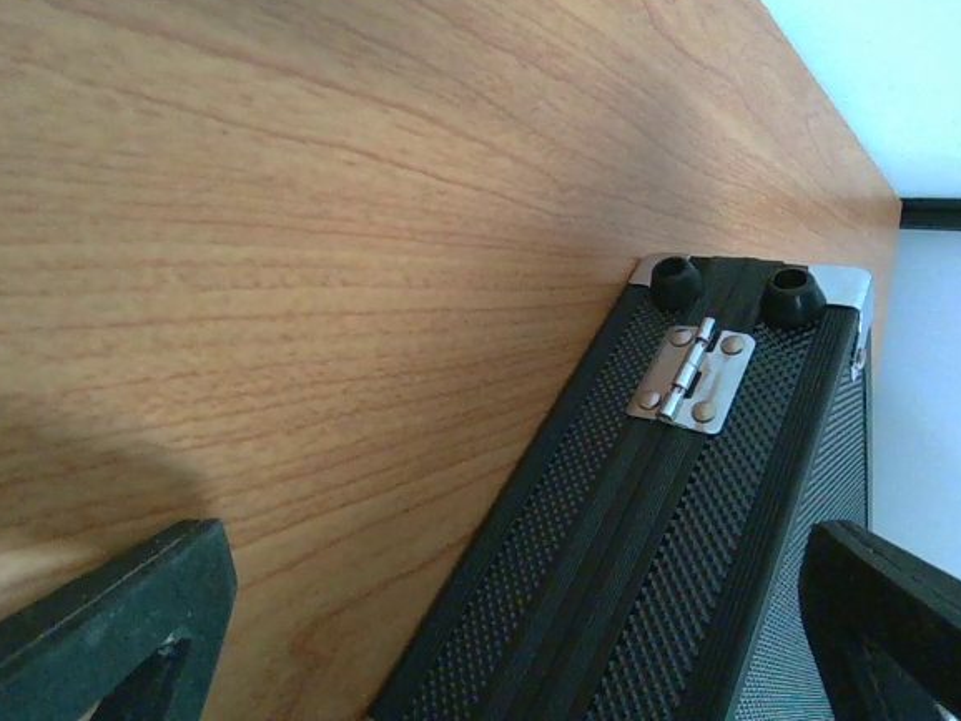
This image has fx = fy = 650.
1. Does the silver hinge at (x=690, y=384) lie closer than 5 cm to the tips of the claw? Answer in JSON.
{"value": false}
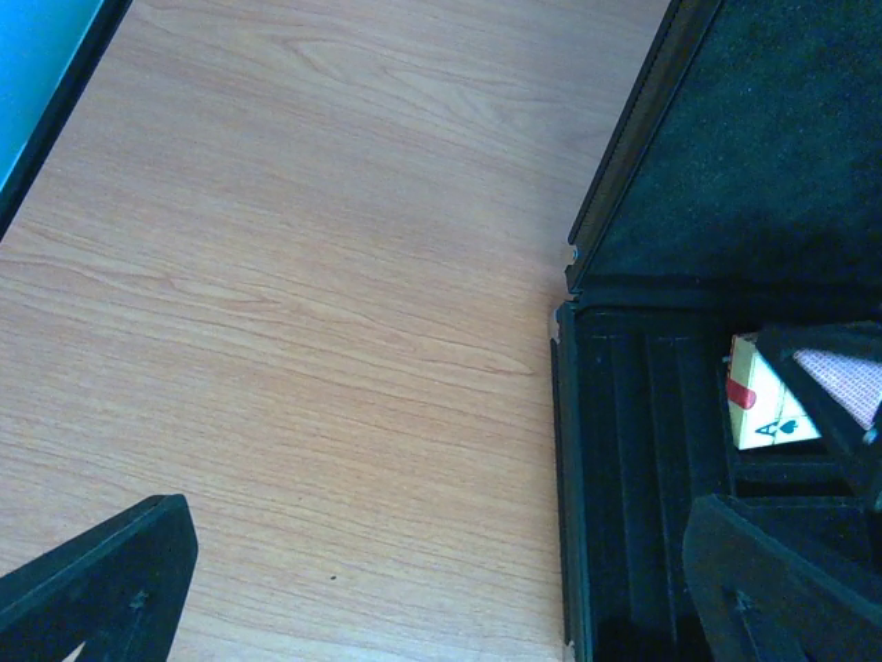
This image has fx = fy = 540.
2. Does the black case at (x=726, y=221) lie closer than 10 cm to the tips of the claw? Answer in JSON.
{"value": false}
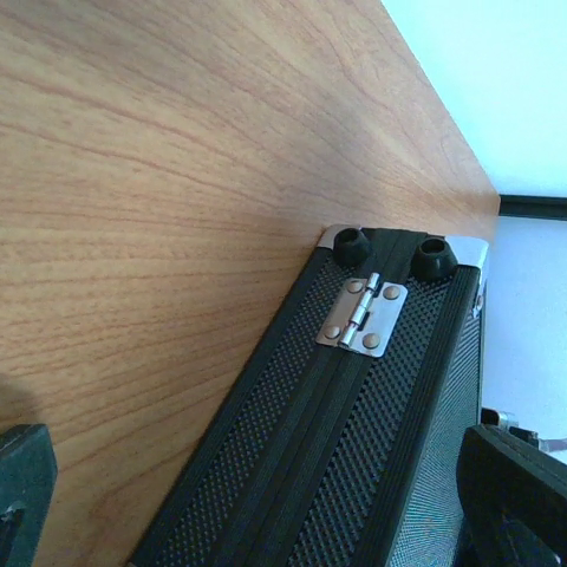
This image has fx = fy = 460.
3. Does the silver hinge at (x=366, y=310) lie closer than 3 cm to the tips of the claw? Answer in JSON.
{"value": false}
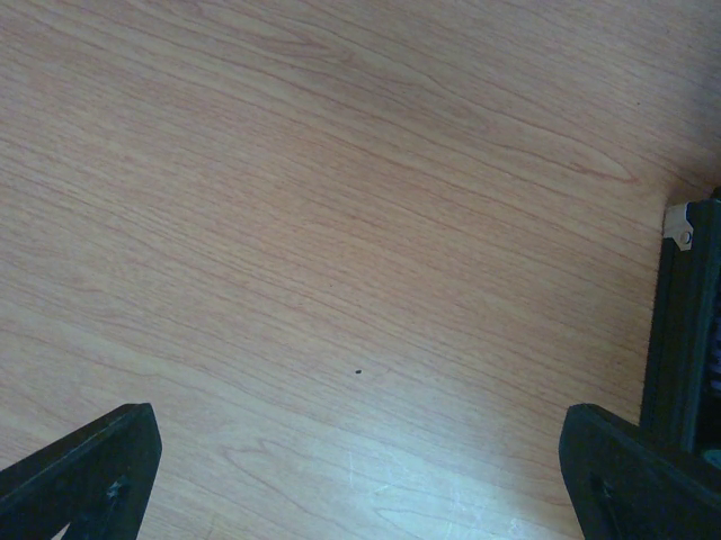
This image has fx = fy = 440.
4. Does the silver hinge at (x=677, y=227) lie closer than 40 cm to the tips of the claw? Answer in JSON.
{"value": true}
